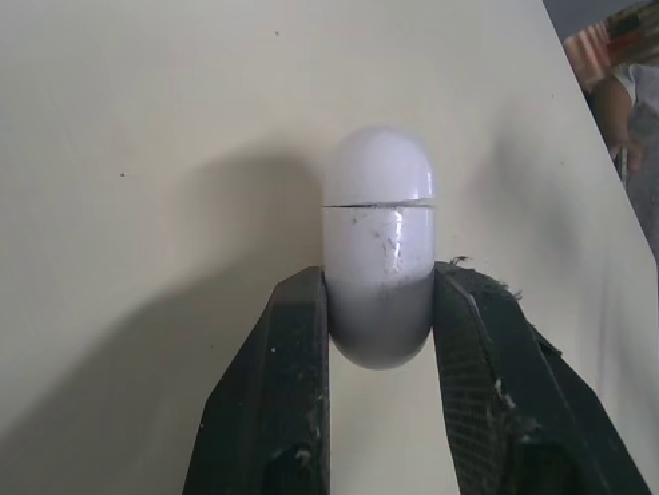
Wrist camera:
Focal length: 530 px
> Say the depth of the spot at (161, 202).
About 12.0 centimeters.
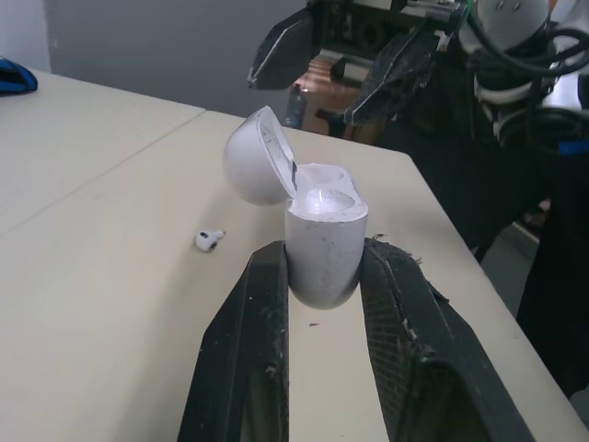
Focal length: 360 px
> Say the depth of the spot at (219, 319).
About 6.8 centimeters.
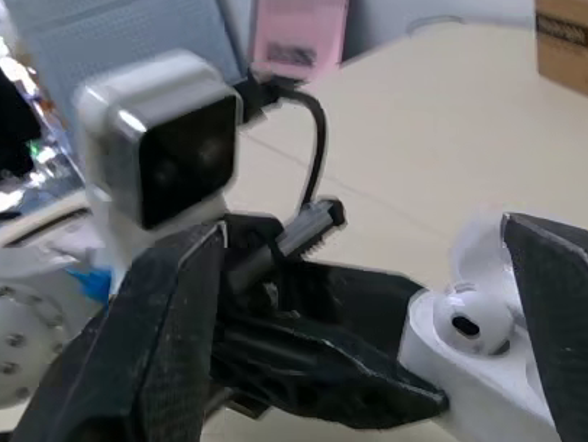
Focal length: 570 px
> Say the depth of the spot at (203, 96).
About 18.3 centimeters.
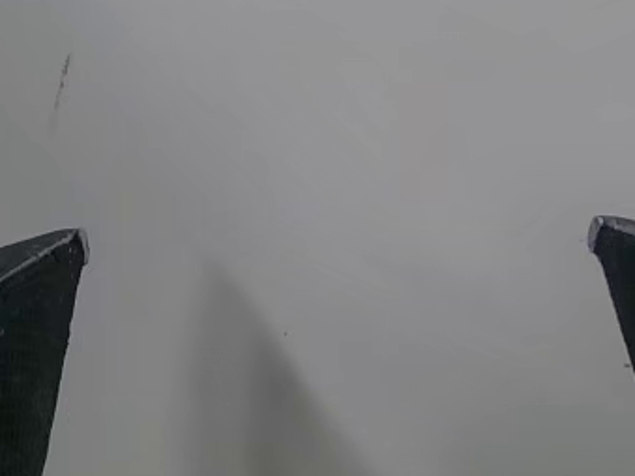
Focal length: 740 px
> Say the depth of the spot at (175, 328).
About 15.2 centimeters.
